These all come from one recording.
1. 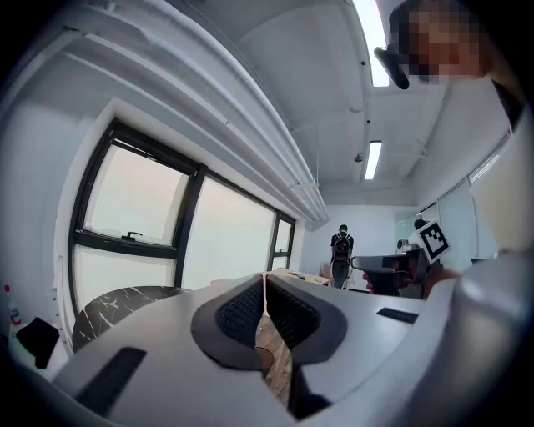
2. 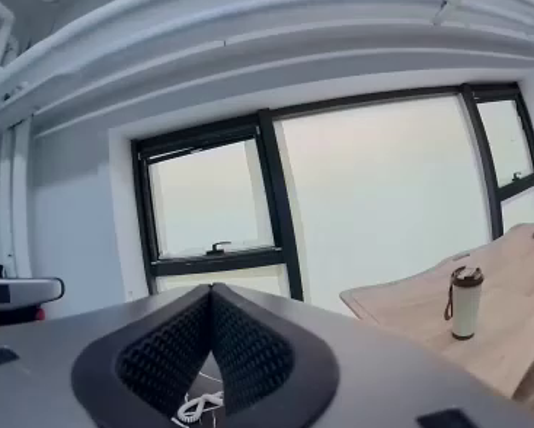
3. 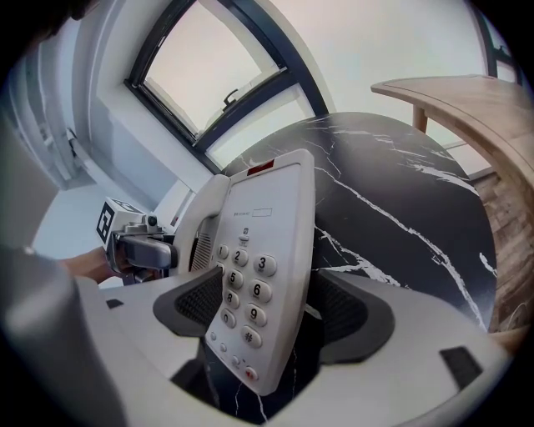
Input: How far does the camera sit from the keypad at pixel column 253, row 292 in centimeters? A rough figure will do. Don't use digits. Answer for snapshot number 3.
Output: Eight centimetres
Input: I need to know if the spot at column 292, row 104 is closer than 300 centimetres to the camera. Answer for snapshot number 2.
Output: Yes
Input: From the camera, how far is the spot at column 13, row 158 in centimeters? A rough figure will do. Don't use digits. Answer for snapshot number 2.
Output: Seventy-six centimetres
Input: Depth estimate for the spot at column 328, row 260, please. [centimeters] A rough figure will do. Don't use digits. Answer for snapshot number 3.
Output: Eleven centimetres
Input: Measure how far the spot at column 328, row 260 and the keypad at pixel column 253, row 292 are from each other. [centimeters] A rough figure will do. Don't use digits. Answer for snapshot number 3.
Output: Seven centimetres
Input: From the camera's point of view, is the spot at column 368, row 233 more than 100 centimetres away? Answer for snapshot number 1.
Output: Yes
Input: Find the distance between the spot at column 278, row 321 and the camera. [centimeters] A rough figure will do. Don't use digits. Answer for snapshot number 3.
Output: Six centimetres
